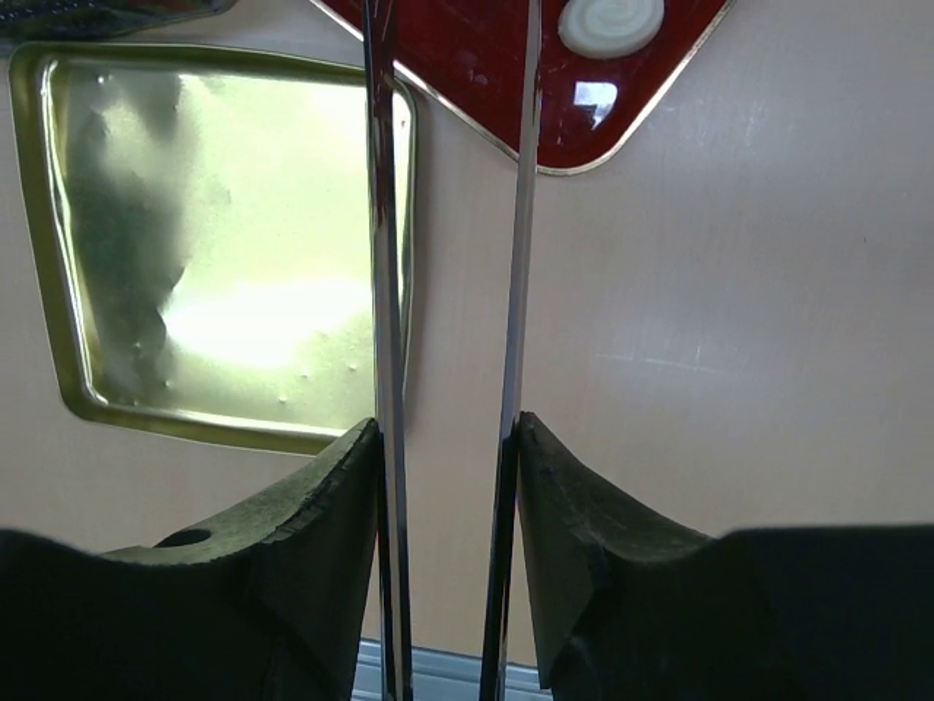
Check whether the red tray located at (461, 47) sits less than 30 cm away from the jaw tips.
Yes.
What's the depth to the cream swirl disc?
20.9 cm.
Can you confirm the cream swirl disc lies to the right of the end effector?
Yes.
